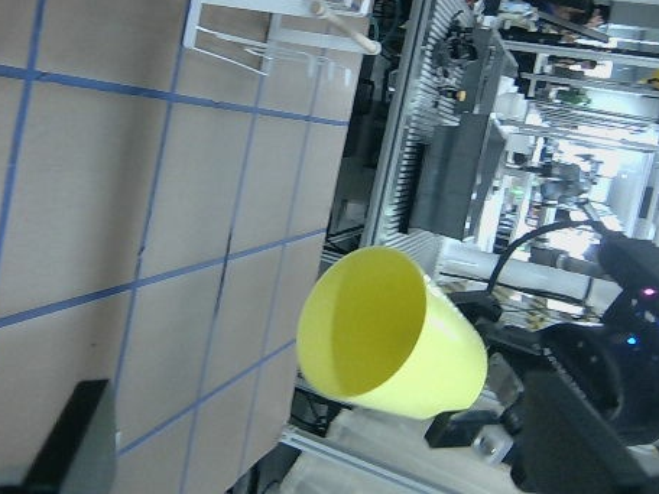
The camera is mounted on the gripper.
[request] Grasp planning: width of the yellow IKEA cup at (x=385, y=343) in cm?
[reply] Somewhere near 9.1 cm.
[request] Could you estimate how far the yellow IKEA cup at (x=385, y=343) is from the camera in cm?
[reply] It's about 32.6 cm away.
